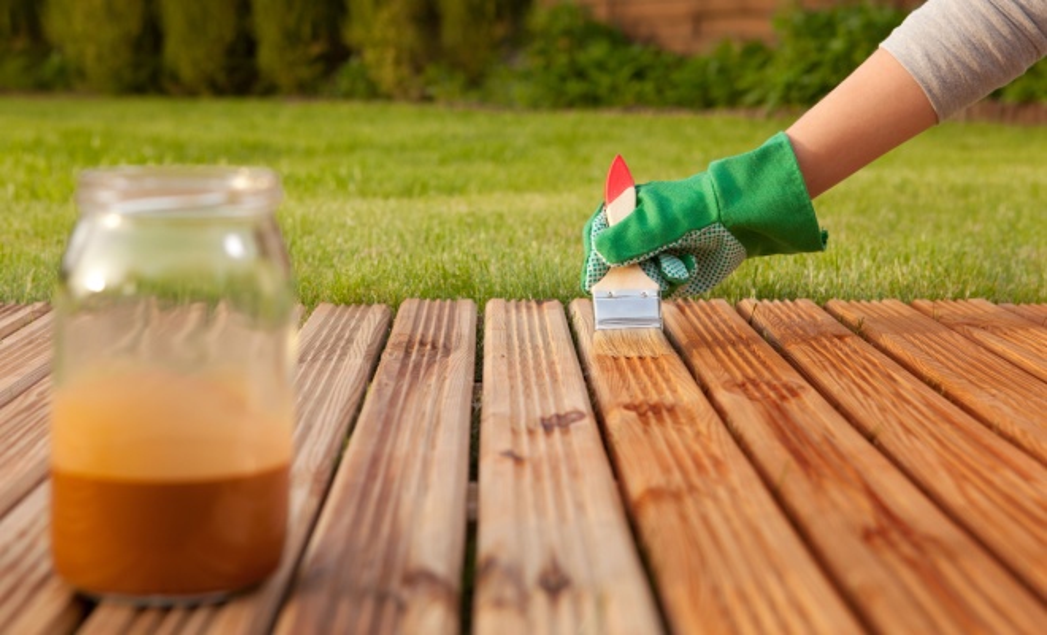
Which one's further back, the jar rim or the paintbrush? paintbrush
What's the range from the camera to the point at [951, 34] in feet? 4.6
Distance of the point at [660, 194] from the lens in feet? 4.6
